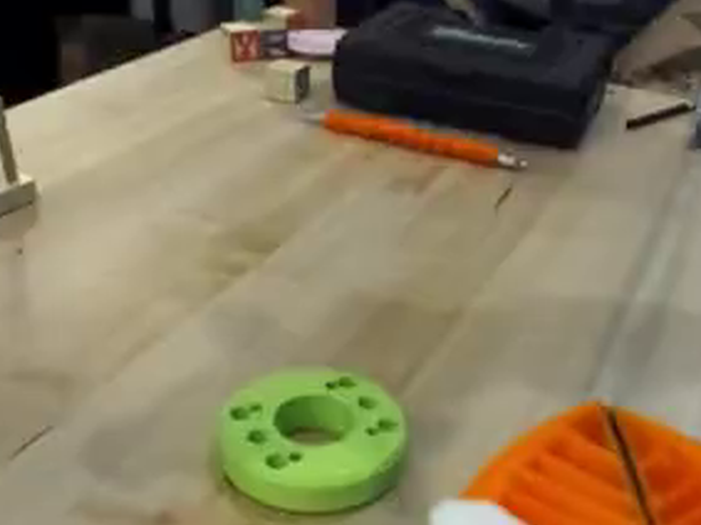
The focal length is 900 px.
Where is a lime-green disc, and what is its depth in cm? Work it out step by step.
Location: (313, 429)
Endpoints: (219, 440), (407, 440)
Size in the image = 407 - 219 = 188 px
True size: about 8.5 cm
Distance = focal length * true size / size in the image = 900 * 8.5 / 188 = 40.7 cm
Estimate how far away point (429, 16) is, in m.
0.879
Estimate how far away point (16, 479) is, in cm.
40.3
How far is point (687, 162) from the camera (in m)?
0.781
